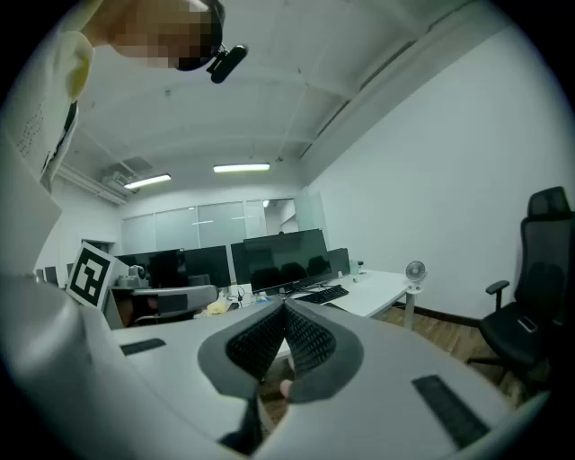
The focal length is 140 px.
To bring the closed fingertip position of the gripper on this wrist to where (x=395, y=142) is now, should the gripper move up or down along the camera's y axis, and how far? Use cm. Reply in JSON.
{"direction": "up", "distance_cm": 110.5}

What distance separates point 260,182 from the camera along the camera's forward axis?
3372 millimetres

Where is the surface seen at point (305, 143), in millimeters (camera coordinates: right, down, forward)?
(435, -2235, 3003)

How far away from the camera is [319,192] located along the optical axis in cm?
275.7

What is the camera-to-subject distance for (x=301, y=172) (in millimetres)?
3462

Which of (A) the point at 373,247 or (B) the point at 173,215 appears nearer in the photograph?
(A) the point at 373,247

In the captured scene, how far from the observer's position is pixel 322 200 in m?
2.71

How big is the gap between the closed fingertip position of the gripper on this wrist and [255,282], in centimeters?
77.3

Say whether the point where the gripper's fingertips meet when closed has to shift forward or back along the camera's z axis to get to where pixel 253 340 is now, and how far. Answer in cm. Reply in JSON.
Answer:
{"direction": "back", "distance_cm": 4.1}

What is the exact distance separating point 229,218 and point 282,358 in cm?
304.7

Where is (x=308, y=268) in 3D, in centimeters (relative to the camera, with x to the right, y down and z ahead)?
(15.1, 25.2, 94.9)

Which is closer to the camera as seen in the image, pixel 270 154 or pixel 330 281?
pixel 330 281

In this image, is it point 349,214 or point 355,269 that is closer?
point 355,269

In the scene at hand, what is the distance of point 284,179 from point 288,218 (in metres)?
1.11

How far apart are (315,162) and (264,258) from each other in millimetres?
2712

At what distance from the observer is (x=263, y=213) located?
10.907ft

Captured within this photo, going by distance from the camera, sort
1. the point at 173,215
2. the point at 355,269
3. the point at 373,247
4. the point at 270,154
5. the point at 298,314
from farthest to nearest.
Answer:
the point at 270,154
the point at 173,215
the point at 373,247
the point at 355,269
the point at 298,314

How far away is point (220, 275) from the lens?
1054mm

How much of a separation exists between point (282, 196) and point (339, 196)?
1677mm

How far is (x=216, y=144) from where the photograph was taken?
238.5cm

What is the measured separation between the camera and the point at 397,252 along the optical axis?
1358 millimetres

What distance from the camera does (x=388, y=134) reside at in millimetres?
1202

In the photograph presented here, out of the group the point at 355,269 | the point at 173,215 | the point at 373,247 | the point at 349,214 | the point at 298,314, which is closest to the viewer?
the point at 298,314

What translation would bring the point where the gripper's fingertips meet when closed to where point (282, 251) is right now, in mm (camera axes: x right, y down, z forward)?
(-27, 70, 814)

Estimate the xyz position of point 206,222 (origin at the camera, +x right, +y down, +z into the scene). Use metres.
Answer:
(-1.860, -0.247, 2.835)

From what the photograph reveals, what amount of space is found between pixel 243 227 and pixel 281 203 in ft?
4.28

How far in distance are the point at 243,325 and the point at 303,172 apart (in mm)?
3731
